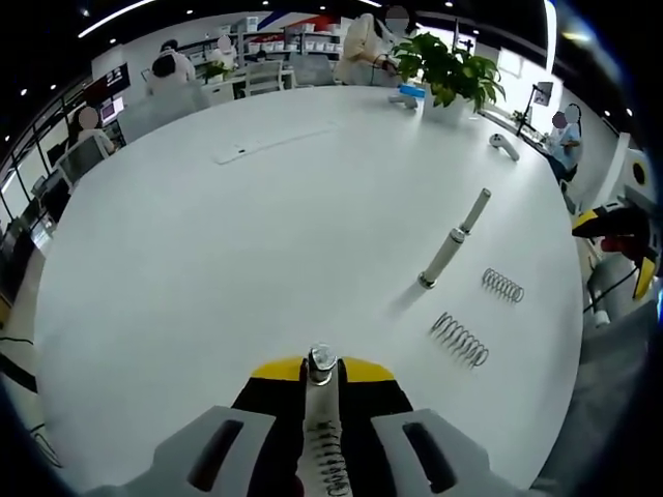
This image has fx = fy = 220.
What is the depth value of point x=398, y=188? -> About 25.8 cm.
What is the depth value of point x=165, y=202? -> About 23.3 cm.
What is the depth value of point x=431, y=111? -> About 53.0 cm.
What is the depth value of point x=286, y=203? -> About 22.8 cm.
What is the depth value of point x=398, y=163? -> About 30.7 cm.
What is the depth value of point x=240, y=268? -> About 17.4 cm.
